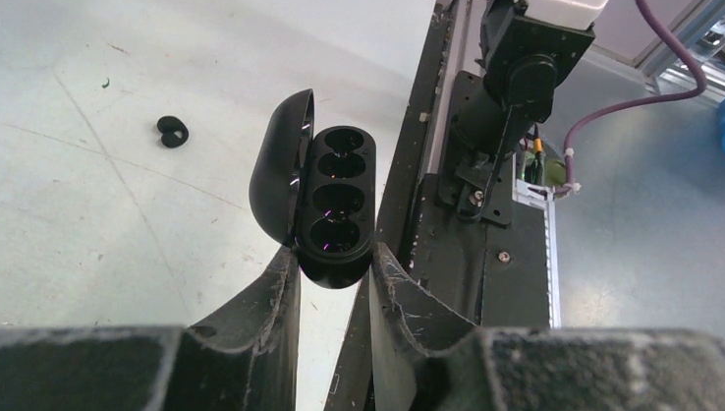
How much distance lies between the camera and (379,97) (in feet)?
1.43

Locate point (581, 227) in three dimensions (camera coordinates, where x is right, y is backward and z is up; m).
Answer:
(0.207, -0.408, -0.021)

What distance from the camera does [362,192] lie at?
13.8 centimetres

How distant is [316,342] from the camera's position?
10.87 inches

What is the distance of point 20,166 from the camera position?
0.924ft

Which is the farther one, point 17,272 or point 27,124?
point 27,124

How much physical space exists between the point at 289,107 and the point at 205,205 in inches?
7.64

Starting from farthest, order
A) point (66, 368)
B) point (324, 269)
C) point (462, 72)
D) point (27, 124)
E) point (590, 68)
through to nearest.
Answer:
point (590, 68), point (462, 72), point (27, 124), point (324, 269), point (66, 368)

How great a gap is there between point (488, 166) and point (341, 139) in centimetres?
27.4

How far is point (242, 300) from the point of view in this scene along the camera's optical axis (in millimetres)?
93

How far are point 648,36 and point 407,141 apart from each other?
449 mm

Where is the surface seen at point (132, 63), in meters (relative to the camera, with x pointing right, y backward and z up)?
(-0.205, -0.363, 0.126)

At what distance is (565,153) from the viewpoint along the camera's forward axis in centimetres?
45.2

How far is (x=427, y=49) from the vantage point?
1.702 feet

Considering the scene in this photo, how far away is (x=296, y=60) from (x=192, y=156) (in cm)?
16.3

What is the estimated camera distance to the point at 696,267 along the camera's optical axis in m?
0.42

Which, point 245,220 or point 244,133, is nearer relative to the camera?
point 245,220

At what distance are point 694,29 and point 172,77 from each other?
66.8cm

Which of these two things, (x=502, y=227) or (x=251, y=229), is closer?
(x=251, y=229)

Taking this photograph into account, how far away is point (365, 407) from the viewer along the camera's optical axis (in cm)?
26.5

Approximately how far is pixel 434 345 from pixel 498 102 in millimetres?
328

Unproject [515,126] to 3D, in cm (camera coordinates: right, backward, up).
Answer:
(12.7, -35.5, 6.6)

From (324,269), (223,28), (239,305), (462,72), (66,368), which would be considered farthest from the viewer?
(462,72)
